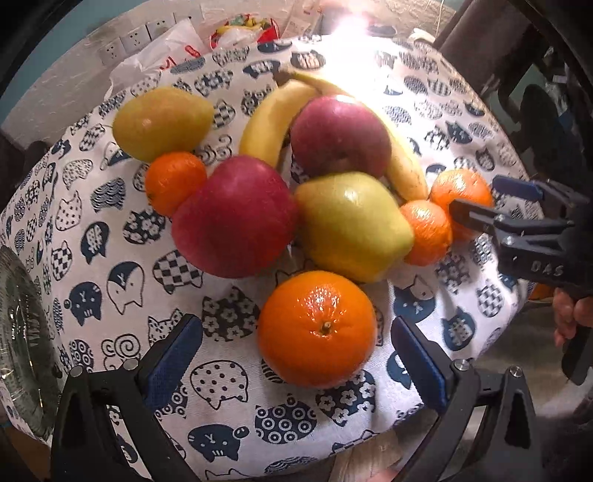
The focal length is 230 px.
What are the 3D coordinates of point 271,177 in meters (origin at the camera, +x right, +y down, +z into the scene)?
(-0.013, -0.039, 0.115)

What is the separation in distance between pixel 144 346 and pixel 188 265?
0.07m

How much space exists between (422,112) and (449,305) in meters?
0.22

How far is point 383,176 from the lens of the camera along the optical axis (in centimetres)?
18.2

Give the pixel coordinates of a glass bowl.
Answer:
(19,334)

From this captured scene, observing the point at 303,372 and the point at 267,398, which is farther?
the point at 267,398

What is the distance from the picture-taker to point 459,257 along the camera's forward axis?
0.569 ft

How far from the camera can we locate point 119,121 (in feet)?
0.36

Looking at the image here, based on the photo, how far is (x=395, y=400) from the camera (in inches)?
4.84

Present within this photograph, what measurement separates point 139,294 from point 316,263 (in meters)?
0.13

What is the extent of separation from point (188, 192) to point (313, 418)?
0.17 m

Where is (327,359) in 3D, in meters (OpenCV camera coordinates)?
(0.015, 0.050, 0.096)

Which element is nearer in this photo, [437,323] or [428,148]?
[437,323]

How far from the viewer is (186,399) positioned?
0.403ft

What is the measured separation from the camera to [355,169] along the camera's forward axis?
144mm

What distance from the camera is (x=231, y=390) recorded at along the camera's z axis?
0.424ft

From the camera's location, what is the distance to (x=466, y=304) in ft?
0.50

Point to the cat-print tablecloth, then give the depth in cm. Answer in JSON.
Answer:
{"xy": [111, 282], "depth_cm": 13.4}

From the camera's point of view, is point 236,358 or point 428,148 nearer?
point 236,358
